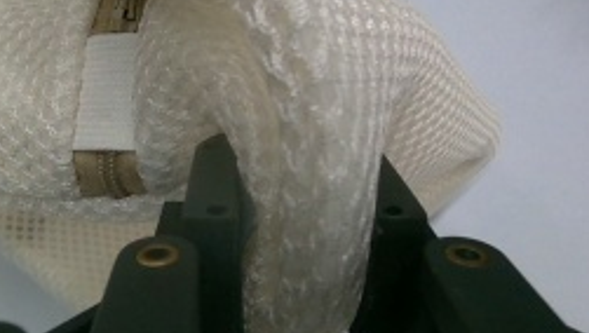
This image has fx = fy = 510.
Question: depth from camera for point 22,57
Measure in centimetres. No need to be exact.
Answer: roughly 11 cm

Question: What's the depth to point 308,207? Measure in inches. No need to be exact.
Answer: roughly 3 in

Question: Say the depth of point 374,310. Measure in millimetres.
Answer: roughly 84 mm

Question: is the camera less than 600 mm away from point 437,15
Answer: yep

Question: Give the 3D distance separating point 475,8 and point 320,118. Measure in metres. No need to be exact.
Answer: roughly 0.30 m

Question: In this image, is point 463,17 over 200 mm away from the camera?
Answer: yep

